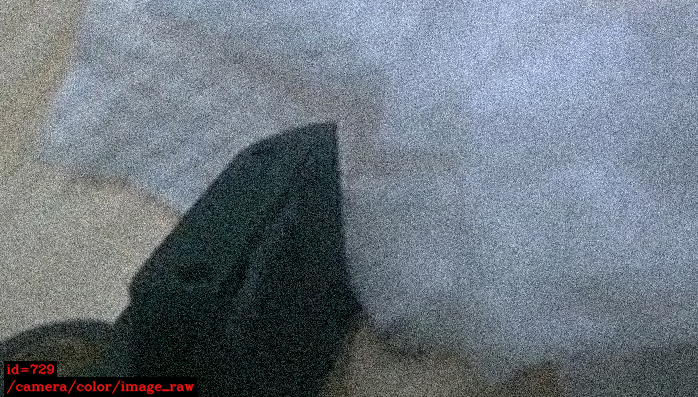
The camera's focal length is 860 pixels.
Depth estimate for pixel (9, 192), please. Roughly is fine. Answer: 12cm
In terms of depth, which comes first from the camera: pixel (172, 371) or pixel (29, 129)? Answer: pixel (172, 371)
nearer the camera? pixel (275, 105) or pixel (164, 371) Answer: pixel (164, 371)
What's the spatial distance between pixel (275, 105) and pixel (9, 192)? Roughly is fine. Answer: 4cm
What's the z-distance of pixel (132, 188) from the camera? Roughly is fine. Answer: 12cm
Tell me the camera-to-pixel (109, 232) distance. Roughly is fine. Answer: 11cm
